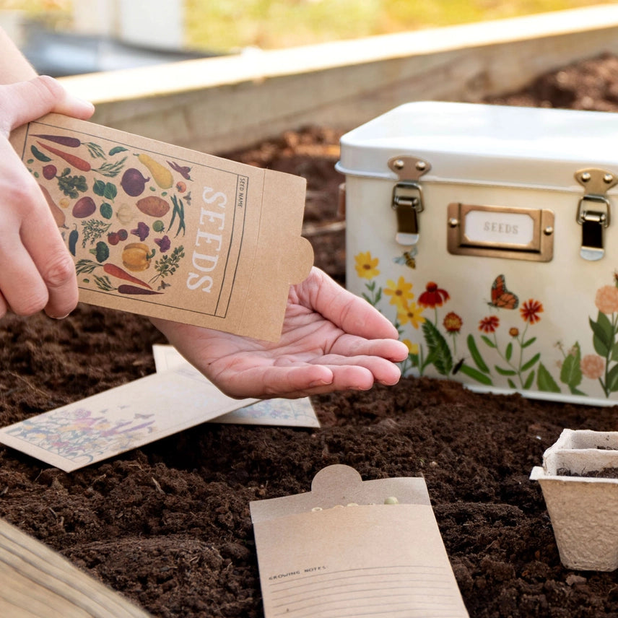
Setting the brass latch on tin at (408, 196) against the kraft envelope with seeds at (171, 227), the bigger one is the kraft envelope with seeds.
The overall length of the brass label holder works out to six centimetres.
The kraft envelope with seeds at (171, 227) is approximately nine centimetres in width.
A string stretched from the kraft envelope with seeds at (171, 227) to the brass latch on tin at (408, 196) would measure eighteen centimetres.
